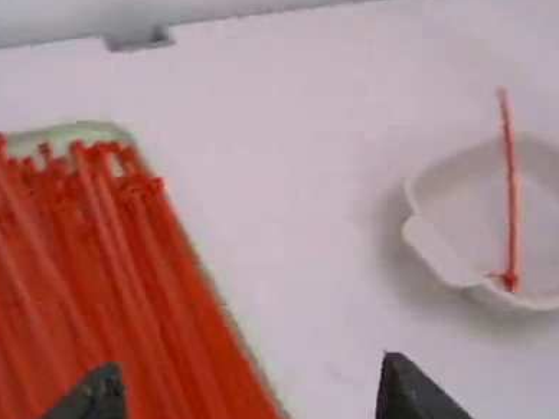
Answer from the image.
<question>Work out how far the point at (438, 213) is from the camera's viewpoint. Use a full sentence.</question>
<answer>From the lens, the point at (438, 213) is about 45.6 cm away.</answer>
<question>If you stretched a string from the point at (401, 401) straight to the point at (288, 7), how long would it be? Use a full sentence.</question>
<answer>As the crow flies, the point at (401, 401) to the point at (288, 7) is 62.6 cm.</answer>
<question>The point at (29, 167) from the point at (536, 157), distance? Use a full sentence.</question>
<answer>The actual distance between the point at (29, 167) and the point at (536, 157) is close to 41.9 cm.</answer>
<question>Which has more distance from the camera: the point at (334, 360) or the point at (536, 157)? Use a full sentence.</question>
<answer>Of the point at (536, 157) and the point at (334, 360), the one farther from the camera is the point at (536, 157).</answer>
<question>Where along the depth axis is the point at (288, 7), counting from the camera? Use a full sentence.</question>
<answer>The z-distance from the camera to the point at (288, 7) is 65.0 cm.</answer>
<question>Please determine whether the point at (401, 401) is closer to the camera than the point at (29, 167). Reply YES or NO.</question>
<answer>YES.</answer>
